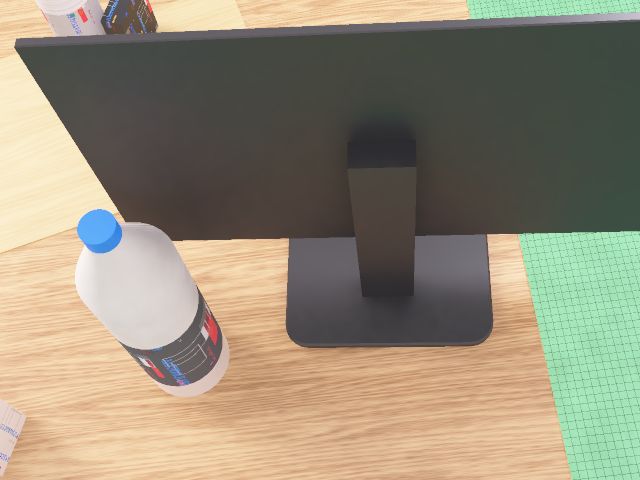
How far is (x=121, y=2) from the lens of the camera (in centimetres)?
103.6

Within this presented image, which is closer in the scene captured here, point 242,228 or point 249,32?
point 249,32

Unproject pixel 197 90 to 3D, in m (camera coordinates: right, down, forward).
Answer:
(-0.091, -0.111, 0.641)

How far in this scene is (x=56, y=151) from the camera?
1.056 m

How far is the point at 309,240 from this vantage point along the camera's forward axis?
37.95 inches

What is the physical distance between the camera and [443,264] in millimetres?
937

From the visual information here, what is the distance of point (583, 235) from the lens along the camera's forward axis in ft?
5.646

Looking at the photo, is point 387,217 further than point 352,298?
No

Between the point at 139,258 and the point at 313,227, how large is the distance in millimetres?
213

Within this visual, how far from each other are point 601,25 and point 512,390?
0.430 metres

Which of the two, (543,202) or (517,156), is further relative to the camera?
(543,202)

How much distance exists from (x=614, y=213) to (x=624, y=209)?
0.011 m

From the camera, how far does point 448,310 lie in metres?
0.913

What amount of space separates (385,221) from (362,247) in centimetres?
5.8

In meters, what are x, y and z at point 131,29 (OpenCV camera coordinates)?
(-0.230, -0.257, 1.052)

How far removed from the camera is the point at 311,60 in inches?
23.86

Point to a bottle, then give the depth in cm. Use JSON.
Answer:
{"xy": [150, 303], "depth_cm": 69.8}

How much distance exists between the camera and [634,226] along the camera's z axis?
82.5 cm
